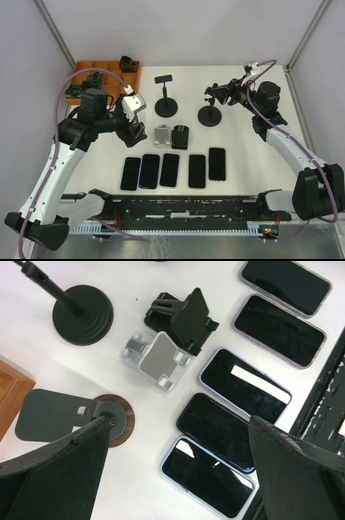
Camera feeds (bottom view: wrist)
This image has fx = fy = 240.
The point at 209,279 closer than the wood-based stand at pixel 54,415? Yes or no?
No
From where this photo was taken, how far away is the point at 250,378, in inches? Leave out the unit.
15.6
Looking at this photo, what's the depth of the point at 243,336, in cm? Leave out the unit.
41.2
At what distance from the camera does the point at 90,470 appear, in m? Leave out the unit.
0.116
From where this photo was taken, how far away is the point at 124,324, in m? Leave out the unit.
0.439
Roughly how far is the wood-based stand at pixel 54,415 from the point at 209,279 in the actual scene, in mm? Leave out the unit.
341
